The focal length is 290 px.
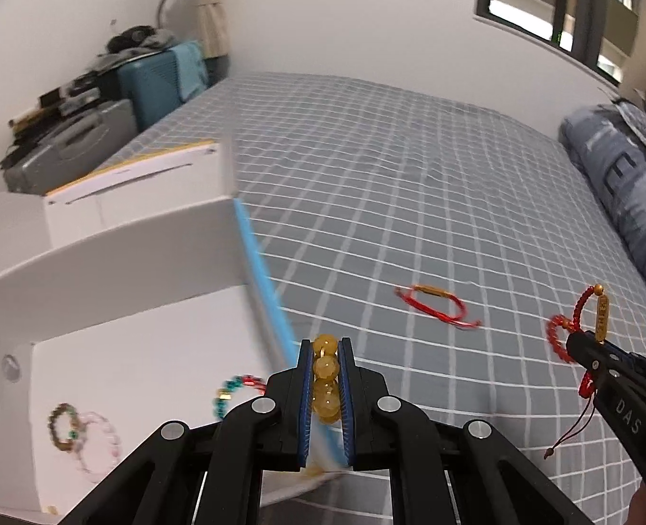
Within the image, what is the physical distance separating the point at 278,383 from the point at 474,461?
63 mm

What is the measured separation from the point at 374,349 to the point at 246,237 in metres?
0.166

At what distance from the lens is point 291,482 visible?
7.34 inches

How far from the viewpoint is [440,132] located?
768 mm

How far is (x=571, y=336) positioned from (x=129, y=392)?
38.1 centimetres

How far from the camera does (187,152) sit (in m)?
0.421

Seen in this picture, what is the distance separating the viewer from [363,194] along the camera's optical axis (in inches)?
19.79

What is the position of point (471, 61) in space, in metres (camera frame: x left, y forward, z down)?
(-0.539, 0.784, -0.748)

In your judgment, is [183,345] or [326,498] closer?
[326,498]

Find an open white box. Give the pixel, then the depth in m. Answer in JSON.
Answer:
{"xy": [136, 349], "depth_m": 0.257}

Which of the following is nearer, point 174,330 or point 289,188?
point 174,330

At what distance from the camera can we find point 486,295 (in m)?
0.346

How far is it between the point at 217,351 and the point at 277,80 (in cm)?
104.0

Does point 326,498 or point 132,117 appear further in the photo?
point 132,117

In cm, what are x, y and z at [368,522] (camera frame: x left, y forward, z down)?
(-3.7, 16.5, 20.9)

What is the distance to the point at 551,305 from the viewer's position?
1.110 feet

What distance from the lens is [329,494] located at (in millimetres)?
185

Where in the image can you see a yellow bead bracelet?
[325,382]

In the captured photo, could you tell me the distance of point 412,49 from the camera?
82.8 cm
